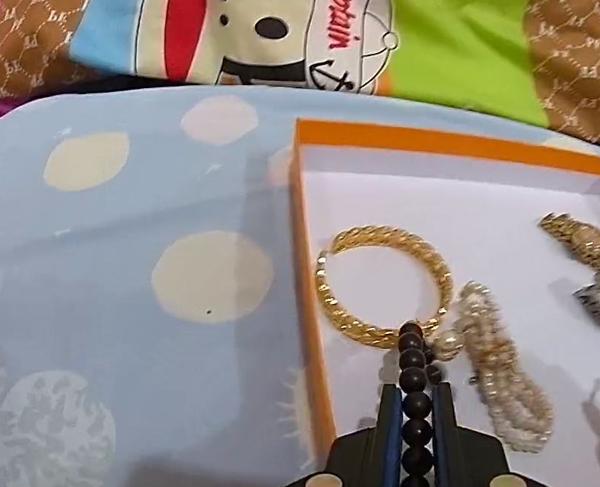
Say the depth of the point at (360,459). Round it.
Looks like 9 centimetres.
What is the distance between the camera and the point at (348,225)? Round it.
Depth: 21 centimetres.
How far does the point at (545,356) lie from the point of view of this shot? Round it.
Depth: 17 centimetres.
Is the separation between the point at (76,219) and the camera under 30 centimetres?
yes
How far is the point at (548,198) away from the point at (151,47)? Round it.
The distance is about 31 centimetres.
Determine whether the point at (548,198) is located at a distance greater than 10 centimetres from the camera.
yes
